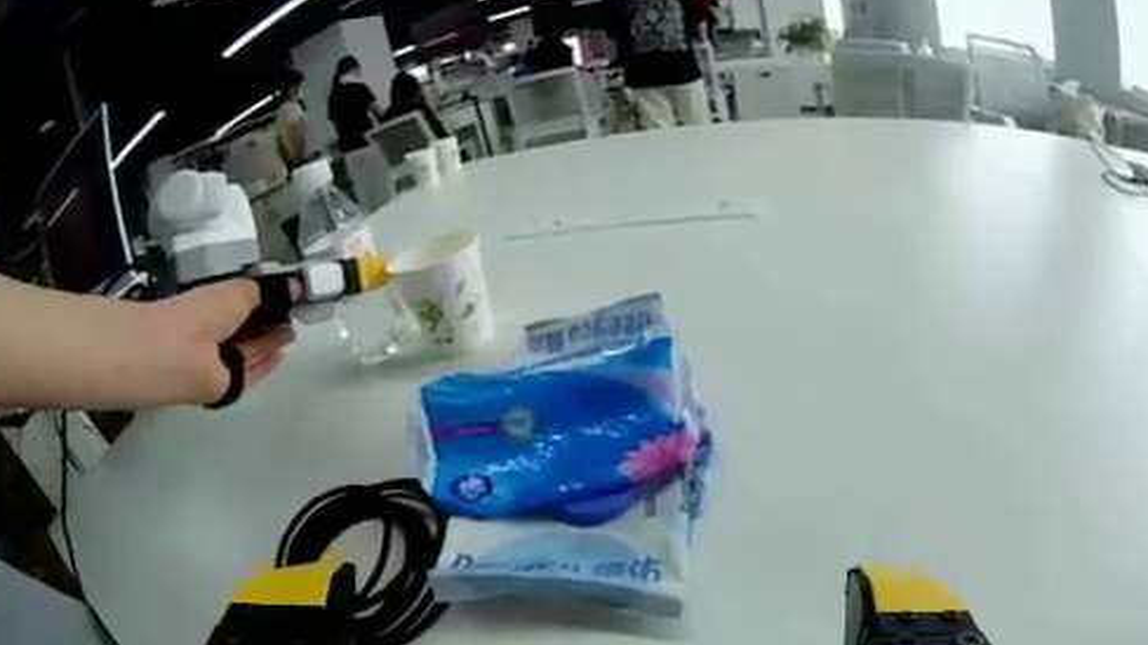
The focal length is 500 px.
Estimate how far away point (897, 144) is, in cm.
67.5
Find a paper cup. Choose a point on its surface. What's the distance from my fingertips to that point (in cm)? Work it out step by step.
Where the fingertips would meet: pixel (636, 558), depth ≈ 12.8 cm
Paper cup: pixel (438, 274), depth ≈ 33.4 cm
Forward = object depth − fingertip depth = 33.4 − 12.8 = 20.6 cm
Right of the fingertips ≈ -12.1 cm
Down from the fingertips ≈ -11.2 cm
Total distance = √(forward² + right² + down²) = √(20.6² + (-12.1)² + (-11.2)²) = 26.4 cm
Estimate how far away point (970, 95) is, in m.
1.01
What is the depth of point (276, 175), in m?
4.38
